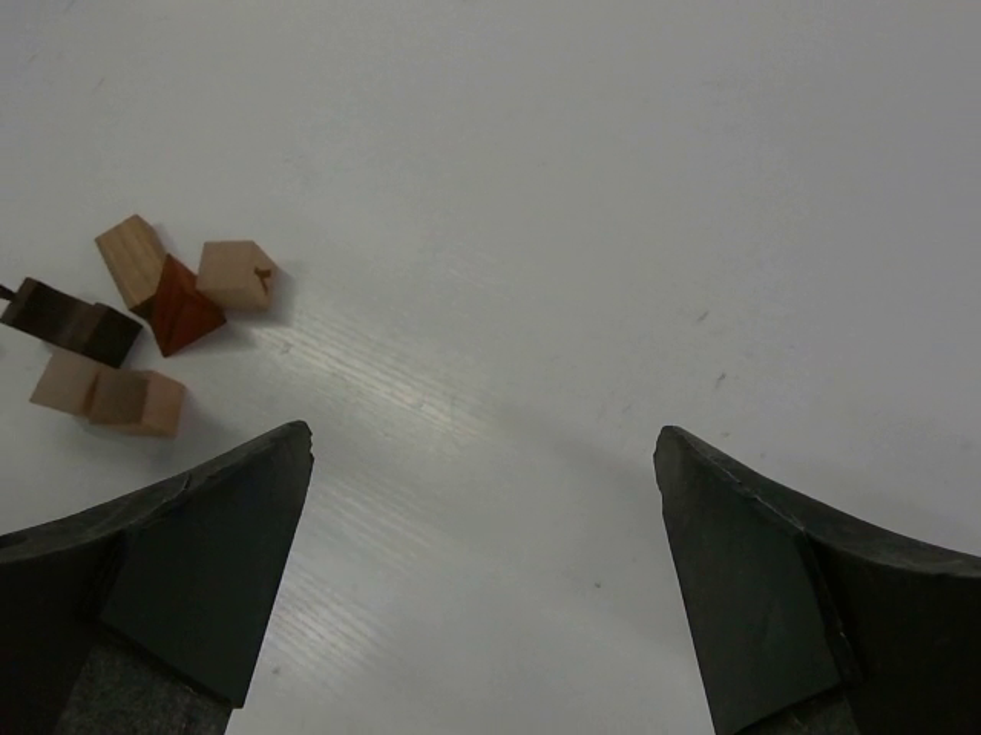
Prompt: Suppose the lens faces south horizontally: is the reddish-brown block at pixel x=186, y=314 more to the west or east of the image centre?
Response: East.

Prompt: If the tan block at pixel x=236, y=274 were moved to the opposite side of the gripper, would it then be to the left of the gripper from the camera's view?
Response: No.

